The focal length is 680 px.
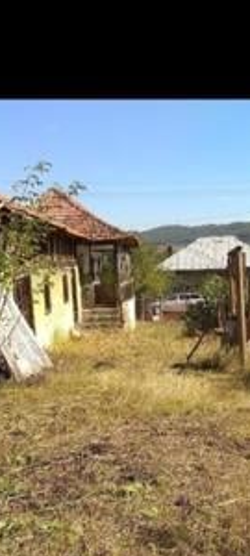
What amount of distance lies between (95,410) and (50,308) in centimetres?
837

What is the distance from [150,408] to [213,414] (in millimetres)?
880

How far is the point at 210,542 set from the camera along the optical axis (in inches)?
174

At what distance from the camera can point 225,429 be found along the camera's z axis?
7478 millimetres

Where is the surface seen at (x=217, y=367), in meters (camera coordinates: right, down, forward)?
(1.63, 1.57, 11.83)

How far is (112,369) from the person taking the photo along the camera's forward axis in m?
12.5

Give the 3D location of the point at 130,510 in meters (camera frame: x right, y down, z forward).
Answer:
(0.04, 1.79, 5.05)

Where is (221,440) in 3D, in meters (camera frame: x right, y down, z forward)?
(1.02, 1.71, 7.01)

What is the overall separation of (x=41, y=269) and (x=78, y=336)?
523 cm

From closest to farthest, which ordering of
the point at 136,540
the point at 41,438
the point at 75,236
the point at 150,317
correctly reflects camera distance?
the point at 136,540 → the point at 41,438 → the point at 75,236 → the point at 150,317

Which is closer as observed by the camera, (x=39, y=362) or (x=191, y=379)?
(x=191, y=379)

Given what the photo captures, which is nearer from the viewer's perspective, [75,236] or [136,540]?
[136,540]

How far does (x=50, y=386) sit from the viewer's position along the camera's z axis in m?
11.0

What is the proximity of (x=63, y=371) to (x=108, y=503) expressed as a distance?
7401mm

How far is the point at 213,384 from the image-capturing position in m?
10.2

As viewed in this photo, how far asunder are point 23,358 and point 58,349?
3570 millimetres

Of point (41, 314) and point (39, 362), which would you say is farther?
point (41, 314)

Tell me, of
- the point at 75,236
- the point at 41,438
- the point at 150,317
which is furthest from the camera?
the point at 150,317

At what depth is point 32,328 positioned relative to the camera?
14.8 m

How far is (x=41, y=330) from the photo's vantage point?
51.1ft

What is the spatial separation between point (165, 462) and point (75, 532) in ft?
5.86

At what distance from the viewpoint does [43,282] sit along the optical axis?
15110 millimetres

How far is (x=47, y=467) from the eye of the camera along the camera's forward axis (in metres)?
6.31
